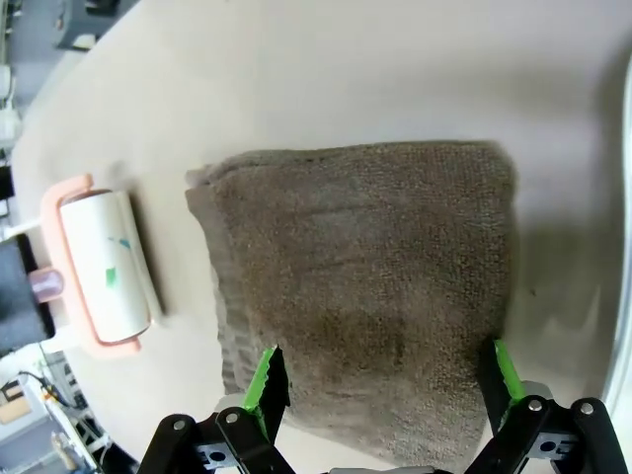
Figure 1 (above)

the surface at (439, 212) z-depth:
0.127 metres
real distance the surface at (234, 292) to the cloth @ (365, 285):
0.079 metres
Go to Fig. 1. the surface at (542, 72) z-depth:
0.097 metres
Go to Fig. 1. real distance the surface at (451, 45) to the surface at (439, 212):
0.064 metres
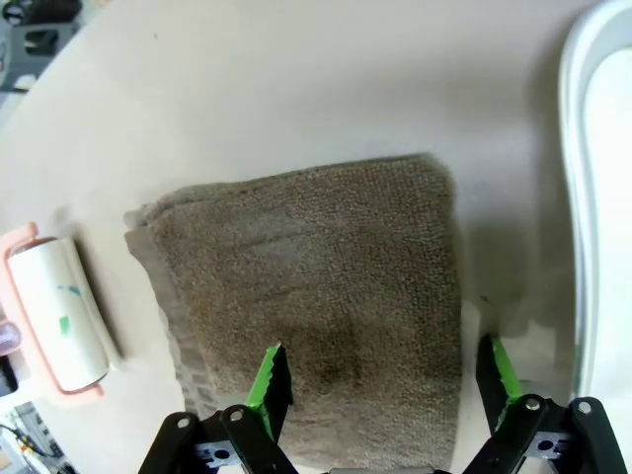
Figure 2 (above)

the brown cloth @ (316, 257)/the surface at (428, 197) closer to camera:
the surface at (428, 197)
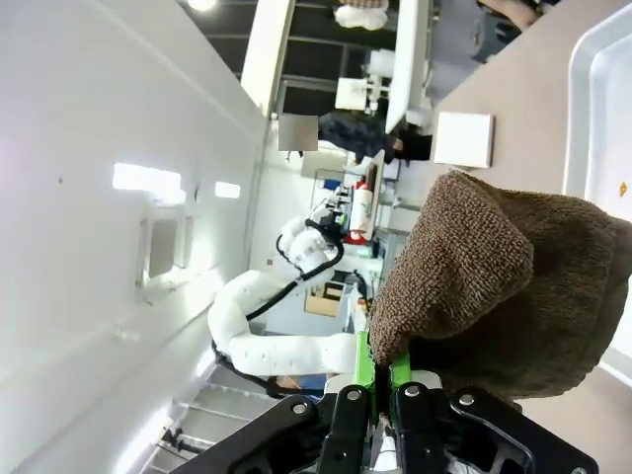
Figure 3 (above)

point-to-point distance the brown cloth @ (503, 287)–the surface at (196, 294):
4.226 metres
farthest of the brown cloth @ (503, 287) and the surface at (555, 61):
the surface at (555, 61)
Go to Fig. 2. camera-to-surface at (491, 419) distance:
0.101 metres
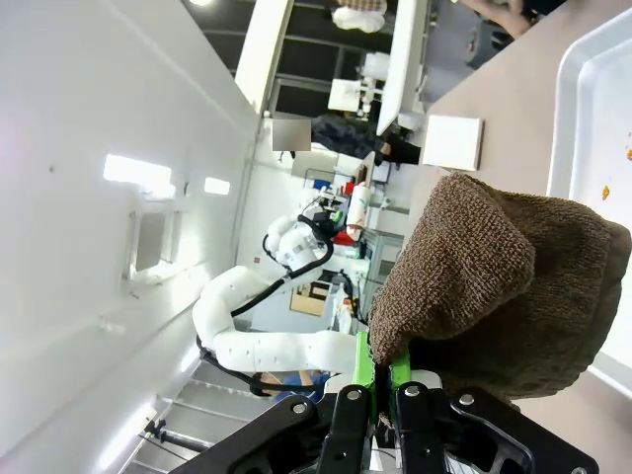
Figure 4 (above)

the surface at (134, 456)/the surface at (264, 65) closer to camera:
the surface at (134, 456)
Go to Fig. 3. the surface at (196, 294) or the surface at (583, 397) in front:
the surface at (583, 397)
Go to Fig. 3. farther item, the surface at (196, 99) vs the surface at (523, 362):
the surface at (196, 99)
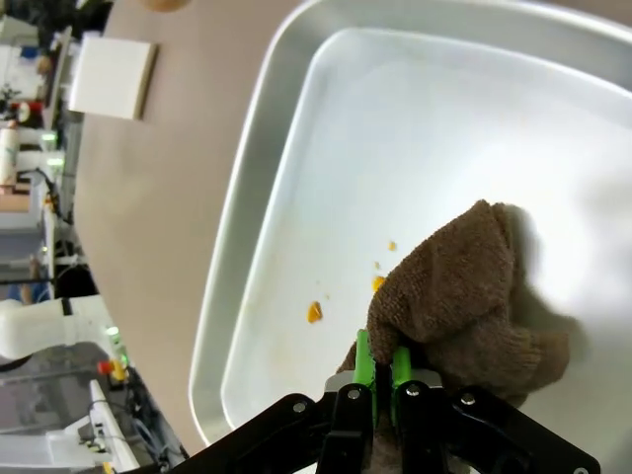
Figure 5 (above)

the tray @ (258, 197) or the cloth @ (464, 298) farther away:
the tray
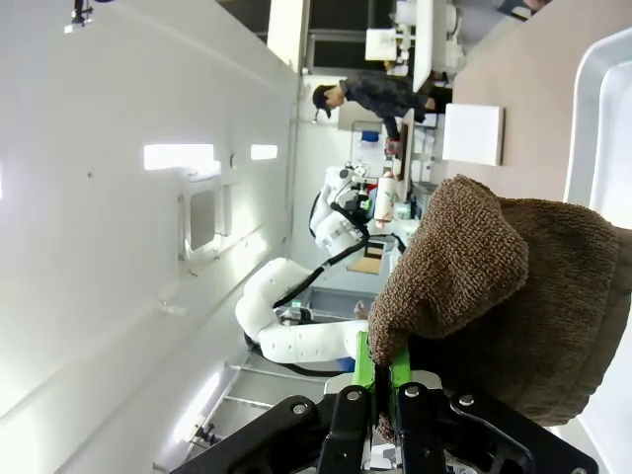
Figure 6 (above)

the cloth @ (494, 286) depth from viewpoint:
0.101 metres
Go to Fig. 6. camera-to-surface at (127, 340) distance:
2.210 metres
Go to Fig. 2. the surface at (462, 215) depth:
0.123 metres
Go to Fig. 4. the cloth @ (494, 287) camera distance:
0.100 metres
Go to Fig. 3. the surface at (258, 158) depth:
6.023 metres
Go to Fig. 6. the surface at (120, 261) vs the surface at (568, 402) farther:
the surface at (120, 261)
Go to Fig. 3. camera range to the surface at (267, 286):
1.080 metres
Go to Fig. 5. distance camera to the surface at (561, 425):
0.117 metres
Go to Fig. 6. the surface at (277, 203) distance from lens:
5.594 metres
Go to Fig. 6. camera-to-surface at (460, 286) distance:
0.104 metres
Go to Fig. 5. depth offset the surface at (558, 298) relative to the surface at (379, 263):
-0.061 metres
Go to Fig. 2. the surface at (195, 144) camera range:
0.161 metres
